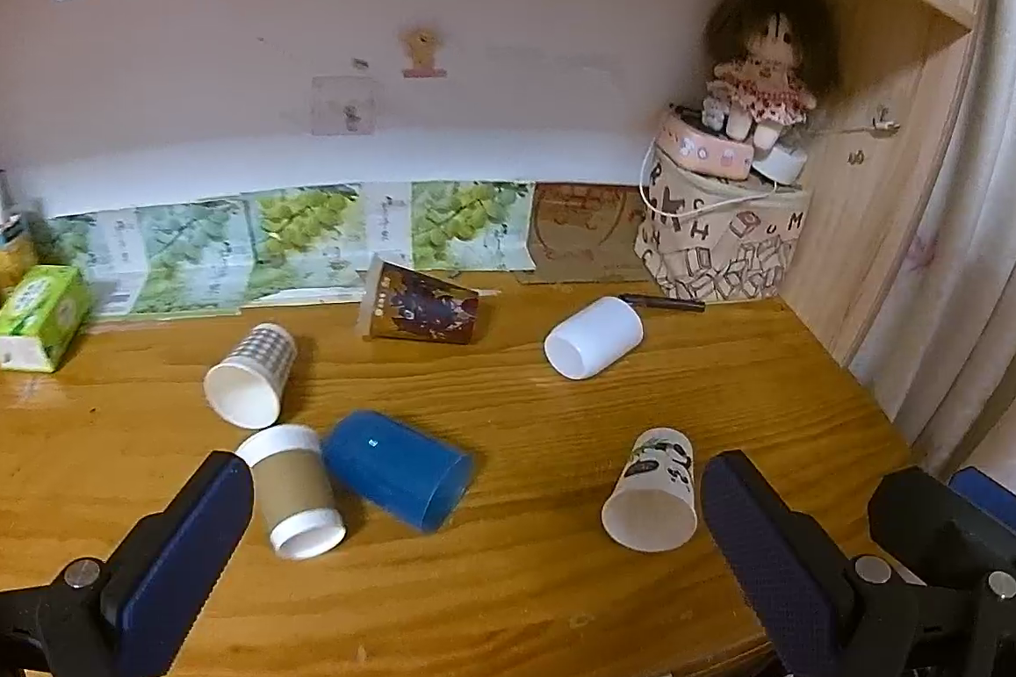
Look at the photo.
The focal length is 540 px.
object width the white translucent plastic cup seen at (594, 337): 6.1 cm.
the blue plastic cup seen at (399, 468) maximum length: 11.1 cm.
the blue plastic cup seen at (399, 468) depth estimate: 37.5 cm.
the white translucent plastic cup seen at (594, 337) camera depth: 52.0 cm.
